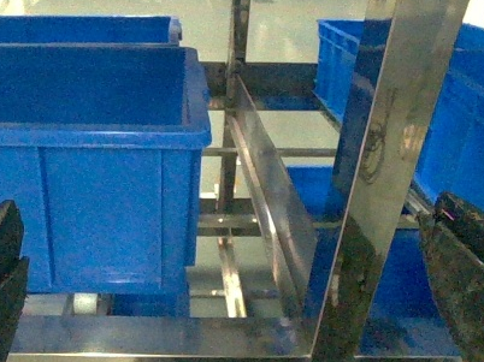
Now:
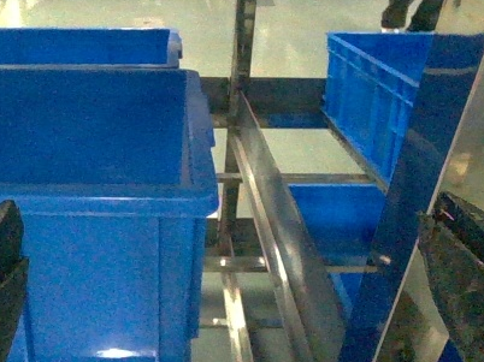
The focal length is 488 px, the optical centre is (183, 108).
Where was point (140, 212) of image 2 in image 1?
[144, 144]
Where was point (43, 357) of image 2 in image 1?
[62, 278]
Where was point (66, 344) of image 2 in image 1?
[81, 266]
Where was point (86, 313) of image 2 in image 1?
[98, 237]
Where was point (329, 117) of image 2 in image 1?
[320, 98]
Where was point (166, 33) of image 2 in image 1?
[167, 19]
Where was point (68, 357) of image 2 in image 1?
[83, 278]
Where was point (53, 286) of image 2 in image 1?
[70, 213]
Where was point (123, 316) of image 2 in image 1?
[129, 240]
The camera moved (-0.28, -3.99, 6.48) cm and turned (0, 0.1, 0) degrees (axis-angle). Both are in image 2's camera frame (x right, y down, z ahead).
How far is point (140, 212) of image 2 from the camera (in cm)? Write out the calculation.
Same point in image 1: (144, 144)
Lens distortion: small
Without the rotation = (144, 144) rotated by (0, -0.1, 0) degrees = (143, 144)
Parallax in y = 144 - 212 = -68 px
Pixels from centre = 144 - 108 = 36 px
Depth = (focal length · move down - pixels from centre · move ahead) / parallax = (488 · (-3.99) - 36 · 6.48) / (-68) = (-1947.12 - 233.28) / (-68) = -2180.4 / (-68) = 32.1 cm
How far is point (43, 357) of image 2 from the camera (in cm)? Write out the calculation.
Same point in image 1: (62, 278)
Lens distortion: small
Without the rotation = (62, 278) rotated by (0, -0.1, 0) degrees = (61, 278)
Parallax in y = 278 - 357 = -79 px
Pixels from centre = 278 - 108 = 170 px
Depth = (focal length · move down - pixels from centre · move ahead) / parallax = (488 · (-3.99) - 170 · 6.48) / (-79) = (-1947.12 - 1101.6) / (-79) = -3048.72 / (-79) = 38.6 cm
